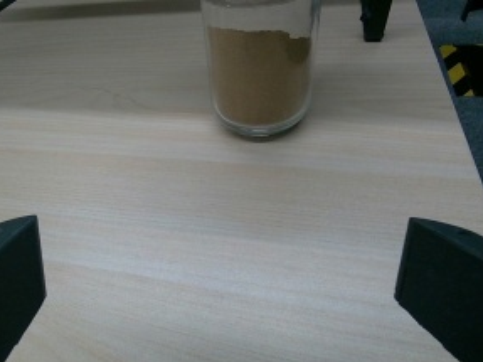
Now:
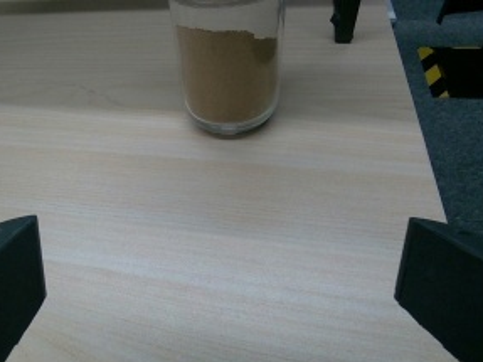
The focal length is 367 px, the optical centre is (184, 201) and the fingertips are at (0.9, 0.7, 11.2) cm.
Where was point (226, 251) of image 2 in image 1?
[261, 257]
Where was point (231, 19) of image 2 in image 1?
[264, 19]
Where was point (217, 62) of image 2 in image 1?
[249, 63]
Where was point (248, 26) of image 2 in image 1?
[282, 25]
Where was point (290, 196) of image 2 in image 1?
[326, 199]
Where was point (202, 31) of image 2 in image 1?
[235, 31]
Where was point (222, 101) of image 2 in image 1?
[254, 103]
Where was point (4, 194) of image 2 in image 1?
[33, 199]
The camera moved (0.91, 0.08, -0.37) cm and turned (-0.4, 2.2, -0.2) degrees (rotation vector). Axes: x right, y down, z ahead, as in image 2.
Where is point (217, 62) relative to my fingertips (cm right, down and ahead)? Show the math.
Match in image 1: (249, 63)
Lens distortion: small
With the camera's turn undone = (249, 63) rotated by (0.4, -2.2, 0.2) degrees = (235, 61)
Shift in x = 235 - 217 = 18 px
Pixels from centre = 235 - 184 = 51 px
Depth = (focal length × move right - pixels from centre × move ahead) / shift = (367 × 0.91 - 51 × (-0.37)) / 18 = (333.97 - (-18.87)) / 18 = 352.84 / 18 = 19.6 cm
Right of the camera = (x - centre x) × depth / focal length = (217 - 184) × 19.6 / 367 = 1.8 cm
Down from the camera = (y - centre y) × depth / focal length = (62 - 201) × 19.6 / 367 = -7.4 cm
Offset = (right, down, depth) - fingertips = (1.8, -7.4, 19.6) - (0.9, 0.7, 11.2) = (0.9, -8.1, 8.4) cm
Between the fingers? no
